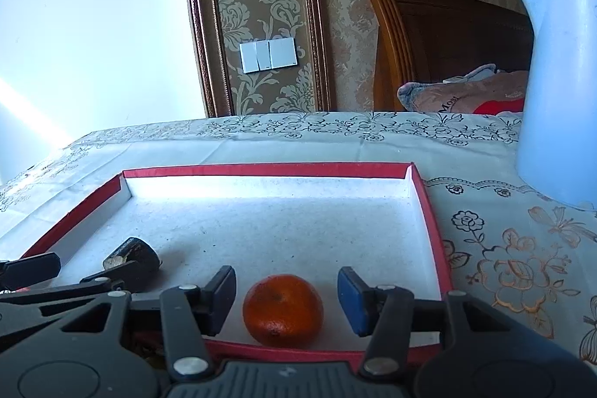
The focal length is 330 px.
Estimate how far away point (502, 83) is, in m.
1.087
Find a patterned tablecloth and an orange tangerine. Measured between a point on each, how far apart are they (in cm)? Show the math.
Patterned tablecloth: pixel (513, 265), depth ≈ 19.2 cm
Orange tangerine: pixel (283, 309), depth ≈ 15.8 cm
Difference across the image ≈ 16.9 cm
Depth difference = 19.2 − 15.8 = 3.4 cm
Straight-line distance = √(difference across the image² + depth difference²) = √(16.9² + 3.4²) = 17.2 cm
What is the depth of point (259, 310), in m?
0.160
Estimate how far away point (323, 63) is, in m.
1.005
